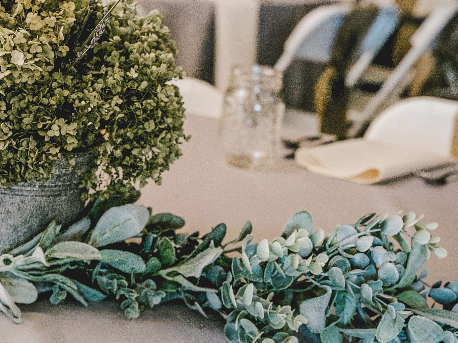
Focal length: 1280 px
[request] i need the depth for the folded napkin at 367,161
[reply] 1.63m
[request] How far does the camera sit from the silverware on table at 445,173?
[reply] 1.63m
[request] Let me know the depth of the galvanized metal bucket at 1,206.
[reply] 1.17m
